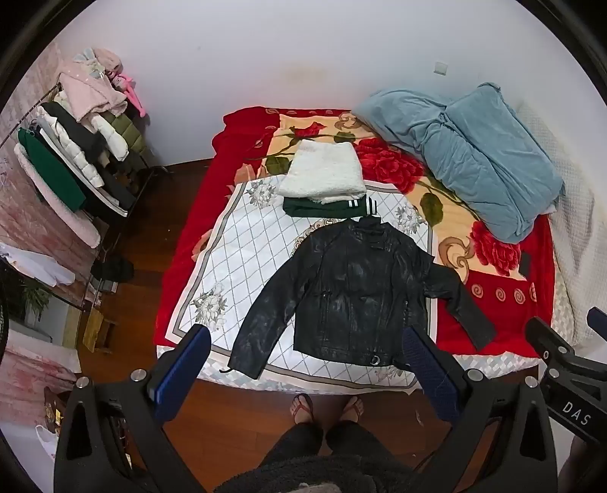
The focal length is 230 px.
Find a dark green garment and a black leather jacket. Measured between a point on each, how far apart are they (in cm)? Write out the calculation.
Dark green garment: pixel (296, 208), depth: about 96.7 cm
Black leather jacket: pixel (355, 283), depth: about 81.5 cm
Gap across the image: about 37.1 cm
Depth gap = 96.7 - 81.5 = 15.2 cm
Total distance = sqrt(gap across the image^2 + depth gap^2) = sqrt(37.1^2 + 15.2^2) = 40.1 cm
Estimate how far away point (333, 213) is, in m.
0.963
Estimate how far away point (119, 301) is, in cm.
134.6
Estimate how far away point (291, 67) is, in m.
1.149
